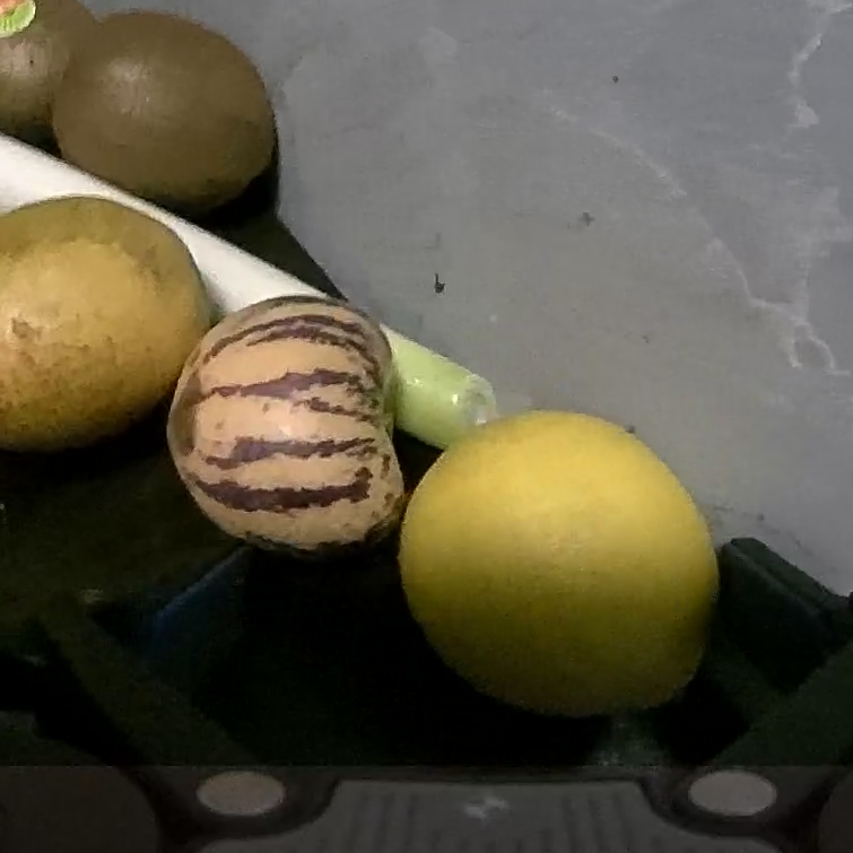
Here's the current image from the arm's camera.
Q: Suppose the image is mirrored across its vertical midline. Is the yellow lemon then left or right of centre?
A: left
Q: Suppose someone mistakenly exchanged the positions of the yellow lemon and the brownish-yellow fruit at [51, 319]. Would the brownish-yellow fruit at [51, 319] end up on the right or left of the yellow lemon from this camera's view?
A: right
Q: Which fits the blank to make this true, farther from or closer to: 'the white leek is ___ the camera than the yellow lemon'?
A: farther from
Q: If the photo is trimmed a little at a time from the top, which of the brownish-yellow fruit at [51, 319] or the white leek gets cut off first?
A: the white leek
